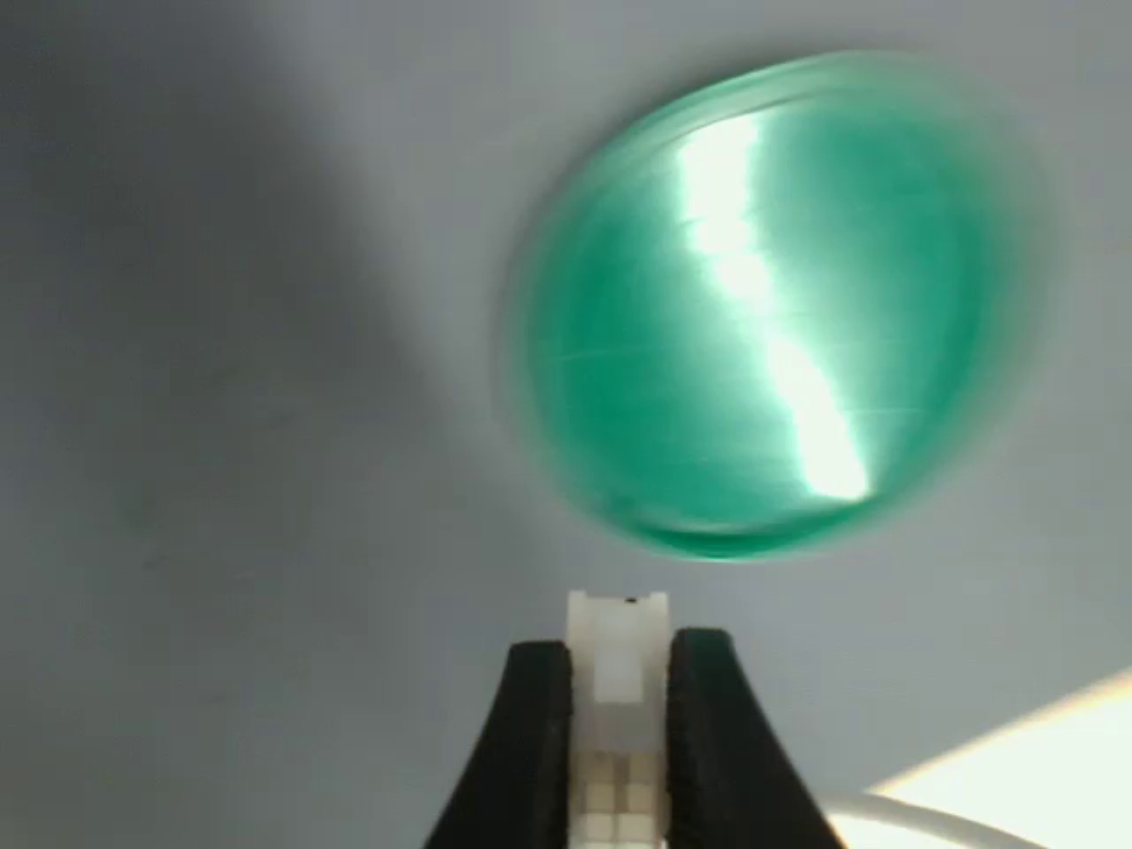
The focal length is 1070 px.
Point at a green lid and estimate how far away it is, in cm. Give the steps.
Position in the image: (770, 301)
Endpoints: (529, 407), (1012, 209)
Apparent span = √((1012 − 529)² + (407 − 209)²) = 522 px
Physical span ≈ 9.8 cm
Distance from the camera = focal length × physical span / apparent span = 1070 × 9.8 / 522 = 20.1 cm
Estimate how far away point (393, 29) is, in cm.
17.6
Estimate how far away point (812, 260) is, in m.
0.200
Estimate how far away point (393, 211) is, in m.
0.187
